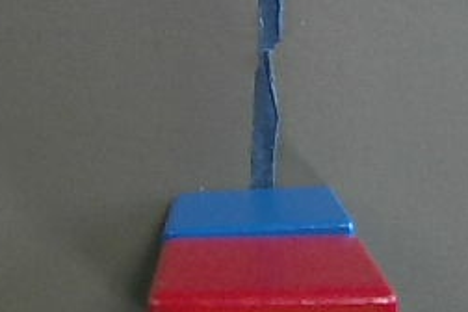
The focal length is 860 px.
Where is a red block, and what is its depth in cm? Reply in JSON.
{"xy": [229, 281], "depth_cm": 18.7}
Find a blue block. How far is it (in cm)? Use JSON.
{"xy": [246, 212], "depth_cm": 24.0}
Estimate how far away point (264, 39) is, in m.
0.27
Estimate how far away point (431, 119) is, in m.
0.27
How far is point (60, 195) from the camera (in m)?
0.27
